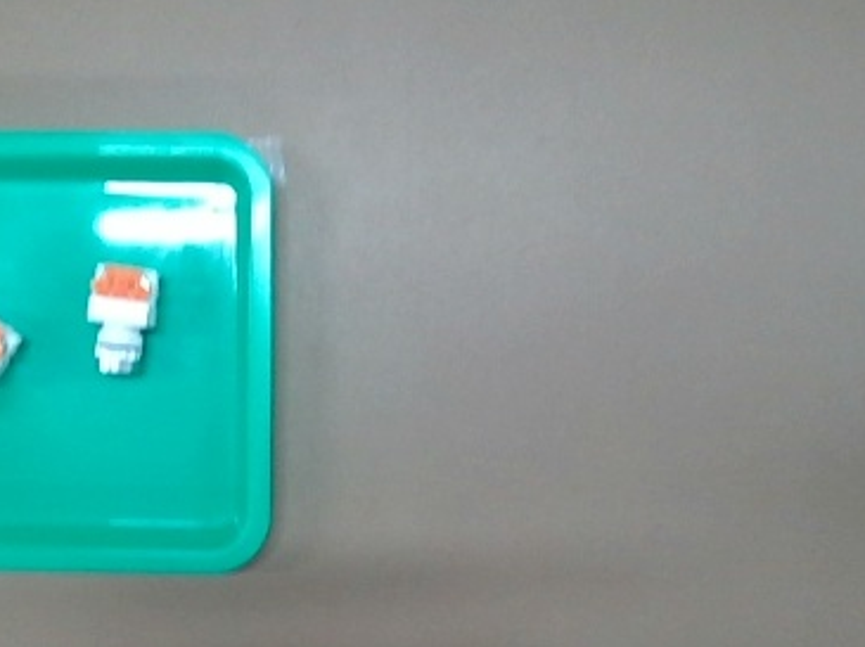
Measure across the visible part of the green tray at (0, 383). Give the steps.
Real span ≈ 26.2 cm
Edge pixels: (0, 133), (0, 567)
Span in pixels = 567 - 133 = 434 px
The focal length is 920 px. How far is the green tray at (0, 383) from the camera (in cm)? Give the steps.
Depth = focal length * real span / span in pixels = 920 * 26.2 / 434 = 55.5 cm
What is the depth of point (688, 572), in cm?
57.4
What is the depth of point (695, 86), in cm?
54.9
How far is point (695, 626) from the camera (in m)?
0.577
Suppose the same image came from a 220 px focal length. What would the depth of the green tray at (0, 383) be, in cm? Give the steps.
Depth = focal length * real span / span in pixels = 220 * 26.2 / 434 = 13.3 cm
